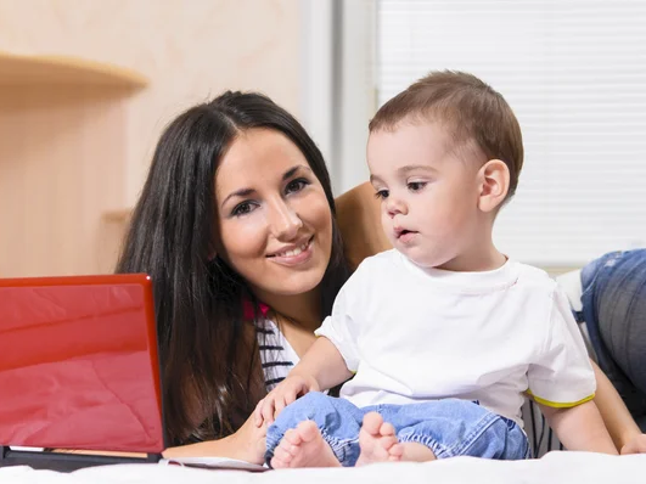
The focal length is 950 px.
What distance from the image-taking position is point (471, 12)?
275 centimetres

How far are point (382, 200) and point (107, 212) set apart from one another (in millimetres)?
1759

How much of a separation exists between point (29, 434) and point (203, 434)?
339 millimetres

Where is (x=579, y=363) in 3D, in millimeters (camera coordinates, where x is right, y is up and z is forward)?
(316, -149, 1167)

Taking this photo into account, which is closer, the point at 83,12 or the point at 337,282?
the point at 337,282

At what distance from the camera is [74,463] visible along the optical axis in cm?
109

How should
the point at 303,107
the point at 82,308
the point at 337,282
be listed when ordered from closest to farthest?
the point at 82,308
the point at 337,282
the point at 303,107

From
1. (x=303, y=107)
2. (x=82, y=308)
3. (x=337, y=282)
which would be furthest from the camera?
(x=303, y=107)

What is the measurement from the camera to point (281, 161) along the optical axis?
148 centimetres

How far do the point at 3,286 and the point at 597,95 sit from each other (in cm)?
210

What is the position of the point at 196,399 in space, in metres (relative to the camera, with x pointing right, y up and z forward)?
(-0.19, -0.24, 1.43)

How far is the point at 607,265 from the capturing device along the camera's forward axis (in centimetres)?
167

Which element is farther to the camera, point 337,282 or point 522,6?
point 522,6

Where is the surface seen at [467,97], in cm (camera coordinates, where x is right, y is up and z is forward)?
(17, 17, 113)

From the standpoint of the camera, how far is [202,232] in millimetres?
1462

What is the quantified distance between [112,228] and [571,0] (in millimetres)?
1486

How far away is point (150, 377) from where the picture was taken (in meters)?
1.03

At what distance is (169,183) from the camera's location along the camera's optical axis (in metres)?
1.48

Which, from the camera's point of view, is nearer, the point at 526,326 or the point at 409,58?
the point at 526,326

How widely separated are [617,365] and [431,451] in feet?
2.24

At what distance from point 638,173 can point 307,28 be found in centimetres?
104

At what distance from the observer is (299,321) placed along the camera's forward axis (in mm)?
1581

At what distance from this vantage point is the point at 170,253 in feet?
4.84
